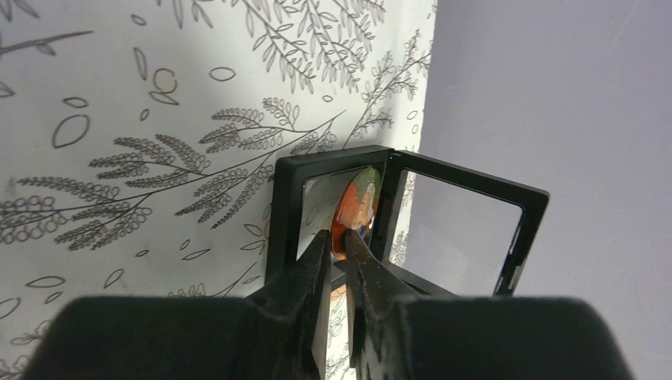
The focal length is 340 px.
[request] Estimate the true distance between the purple wall located at (555, 95) and the round orange brooch located at (360, 198). Tell me briefly.
[reply] 0.12 metres or so.
[request] What's farther from the viewpoint: the round orange brooch located at (360, 198) or the point at (88, 275)? Tell me briefly.
[reply] The round orange brooch located at (360, 198).
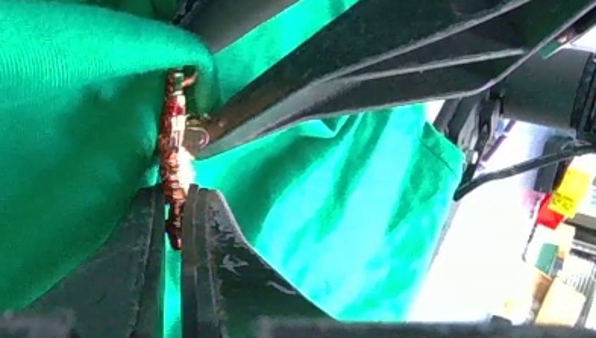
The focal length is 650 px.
[request] Estimate the true distance between the point at (437, 0) and the small reddish-gold brooch located at (172, 146). Tell me briefly.
[reply] 0.06 metres or so.
[request] What's farther from the viewpoint: the small reddish-gold brooch located at (172, 146) or the point at (276, 312)? Tell me briefly.
[reply] The small reddish-gold brooch located at (172, 146).
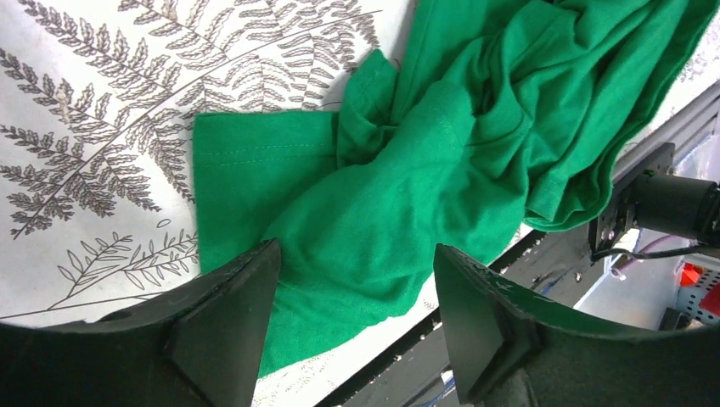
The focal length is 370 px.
[request] Estimate the true distance between the shirt located at (407, 170) and the point at (425, 385). Tell me briefly.
[reply] 0.18 metres or so.
[request] What's farther from the viewpoint: the shirt located at (407, 170) or the point at (167, 277)? Tell me briefly.
[reply] The shirt located at (407, 170).
